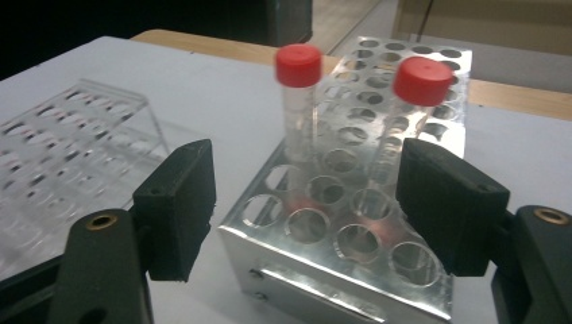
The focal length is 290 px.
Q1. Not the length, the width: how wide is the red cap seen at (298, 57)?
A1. 1.9 centimetres

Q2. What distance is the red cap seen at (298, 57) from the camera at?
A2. 12.4 centimetres

